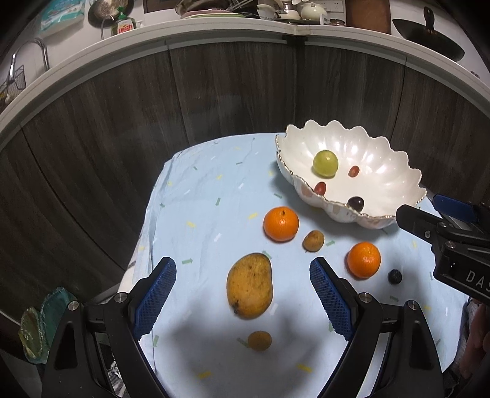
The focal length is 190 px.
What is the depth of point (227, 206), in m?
0.292
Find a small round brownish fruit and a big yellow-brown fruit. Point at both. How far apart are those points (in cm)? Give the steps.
Small round brownish fruit: at (314, 241), depth ≈ 21.8 cm
Big yellow-brown fruit: at (249, 282), depth ≈ 17.4 cm
Offset in the image plane ≈ 8.8 cm
Depth offset = 21.8 - 17.4 = 4.4 cm
Straight-line distance = √(offset in the image plane² + depth offset²) = √(8.8² + 4.4²) = 9.8 cm
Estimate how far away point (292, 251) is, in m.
0.232
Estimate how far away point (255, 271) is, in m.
0.185
